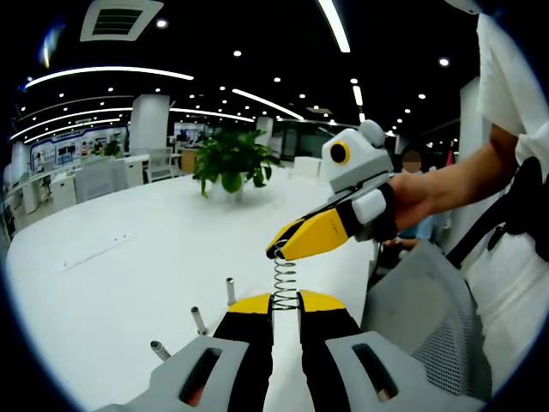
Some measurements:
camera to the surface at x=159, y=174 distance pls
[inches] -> 95.3 inches
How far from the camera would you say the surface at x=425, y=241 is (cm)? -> 25.0 centimetres
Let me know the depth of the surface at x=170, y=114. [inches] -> 177.3 inches
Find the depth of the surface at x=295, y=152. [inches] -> 217.0 inches
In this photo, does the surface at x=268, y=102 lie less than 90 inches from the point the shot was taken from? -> nope
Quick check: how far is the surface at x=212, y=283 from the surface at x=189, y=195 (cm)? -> 59.4 centimetres
